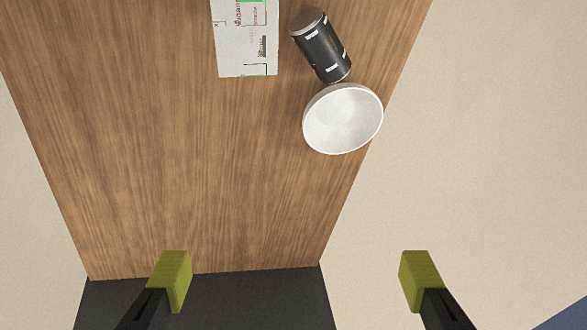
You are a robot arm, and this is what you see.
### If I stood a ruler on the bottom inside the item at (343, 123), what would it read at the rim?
Around 53mm.

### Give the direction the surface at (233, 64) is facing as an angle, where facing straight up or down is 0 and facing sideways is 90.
Around 0°.

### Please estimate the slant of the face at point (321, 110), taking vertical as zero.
Around 90°.

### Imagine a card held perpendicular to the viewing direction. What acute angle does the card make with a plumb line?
Around 45°.

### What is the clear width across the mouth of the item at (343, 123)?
Around 163mm.

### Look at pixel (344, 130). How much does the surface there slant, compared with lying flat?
Around 36°.

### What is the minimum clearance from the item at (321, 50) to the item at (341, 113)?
Around 14mm.

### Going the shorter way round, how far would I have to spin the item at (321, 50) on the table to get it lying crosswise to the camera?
Around 58°.

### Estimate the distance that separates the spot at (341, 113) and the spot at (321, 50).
Around 201mm.

